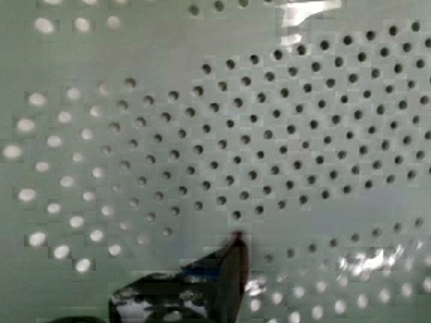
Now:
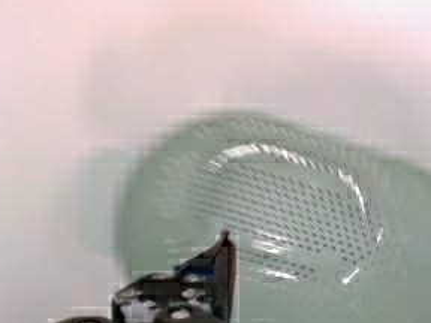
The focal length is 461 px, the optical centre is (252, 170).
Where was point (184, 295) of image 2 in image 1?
on the gripper
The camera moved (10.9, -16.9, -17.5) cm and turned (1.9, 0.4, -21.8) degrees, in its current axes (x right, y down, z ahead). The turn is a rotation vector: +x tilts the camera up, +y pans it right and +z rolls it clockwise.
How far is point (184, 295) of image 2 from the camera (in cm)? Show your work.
Match in image 1: it moves with the camera, so can't triangulate
Estimated depth ≈ 11.5 cm
